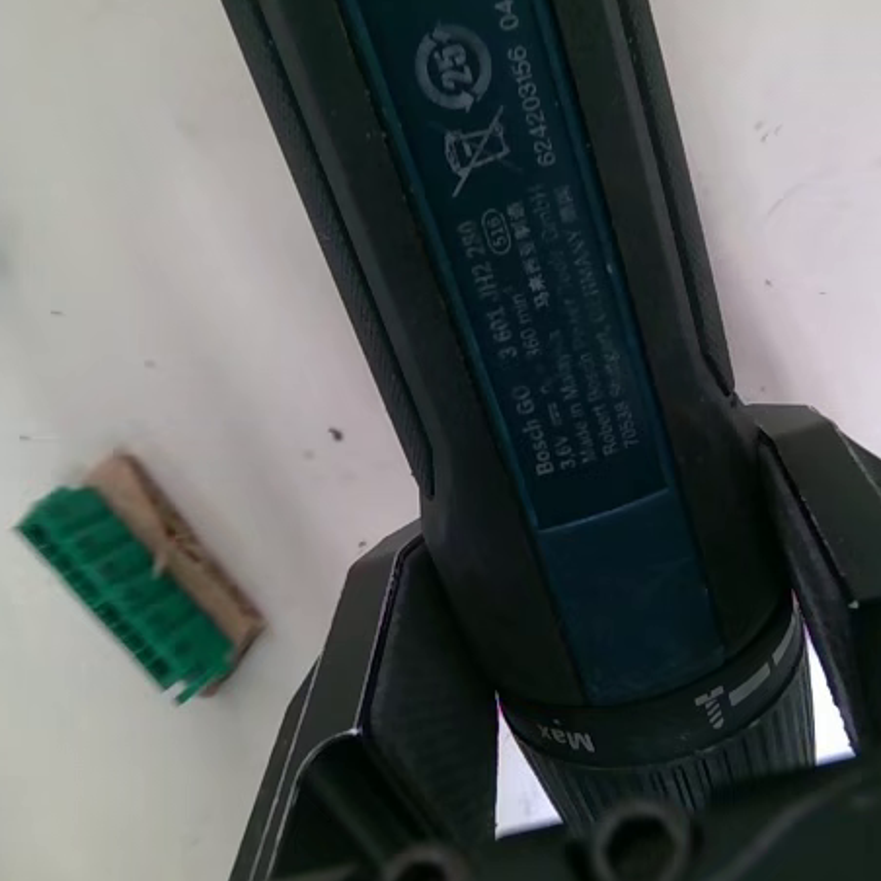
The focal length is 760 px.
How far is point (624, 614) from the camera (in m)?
0.073
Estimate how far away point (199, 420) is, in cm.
13.4
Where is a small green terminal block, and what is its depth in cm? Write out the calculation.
Position in the image: (75, 531)
Edges: (45, 497), (211, 683)
Apparent size = √((211 − 45)² + (683 − 497)²) = 249 px
True size ≈ 4.4 cm
Depth = focal length × true size / apparent size = 760 × 4.4 / 249 = 13.4 cm
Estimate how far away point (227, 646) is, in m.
0.141
